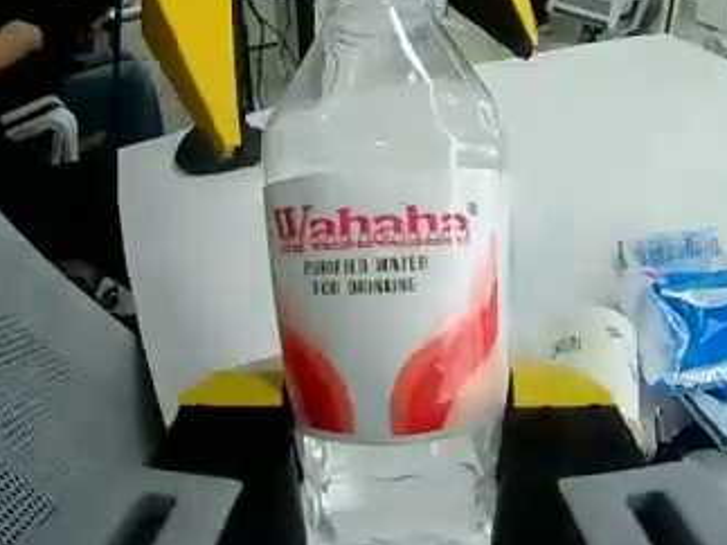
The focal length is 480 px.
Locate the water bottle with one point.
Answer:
[386,350]

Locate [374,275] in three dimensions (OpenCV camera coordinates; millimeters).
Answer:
(2, 1, 81)

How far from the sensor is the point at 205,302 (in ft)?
1.10

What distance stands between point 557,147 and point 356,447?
484mm

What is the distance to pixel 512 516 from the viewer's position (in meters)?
0.07

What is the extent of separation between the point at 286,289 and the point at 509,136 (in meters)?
0.48

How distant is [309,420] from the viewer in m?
0.09

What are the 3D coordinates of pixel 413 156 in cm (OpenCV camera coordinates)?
(0.9, -2.0, 8.1)

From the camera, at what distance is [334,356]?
0.08 m

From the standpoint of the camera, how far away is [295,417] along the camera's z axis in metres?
0.09

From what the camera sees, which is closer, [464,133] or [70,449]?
[464,133]

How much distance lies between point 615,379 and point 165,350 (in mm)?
270

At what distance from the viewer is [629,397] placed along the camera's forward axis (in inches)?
7.74

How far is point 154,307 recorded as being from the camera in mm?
329

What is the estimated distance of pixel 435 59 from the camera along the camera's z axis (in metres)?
0.09

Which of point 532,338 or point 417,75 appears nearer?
point 417,75

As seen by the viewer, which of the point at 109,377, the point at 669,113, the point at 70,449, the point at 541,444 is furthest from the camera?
the point at 669,113

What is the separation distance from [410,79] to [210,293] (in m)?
0.29

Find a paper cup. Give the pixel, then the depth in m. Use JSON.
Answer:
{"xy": [602, 354], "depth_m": 0.216}
